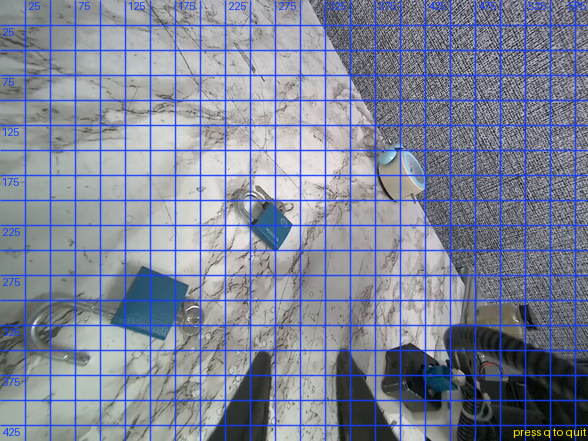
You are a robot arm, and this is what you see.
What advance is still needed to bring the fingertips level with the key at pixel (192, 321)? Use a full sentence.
The forward offset of the key at pixel (192, 321) from the gripper's fingertips along the tool axis is 7.8 cm.
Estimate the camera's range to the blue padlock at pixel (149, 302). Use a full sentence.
Looking through the camera, the blue padlock at pixel (149, 302) is about 17.3 cm away.
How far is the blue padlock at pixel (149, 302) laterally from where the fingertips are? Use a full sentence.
Taken left-right from the claw, the blue padlock at pixel (149, 302) is located 10.2 cm to the left.
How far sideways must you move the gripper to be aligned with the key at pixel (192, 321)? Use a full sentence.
Compared with the fingertips, the key at pixel (192, 321) sits off to the side by 8.0 cm to the left.
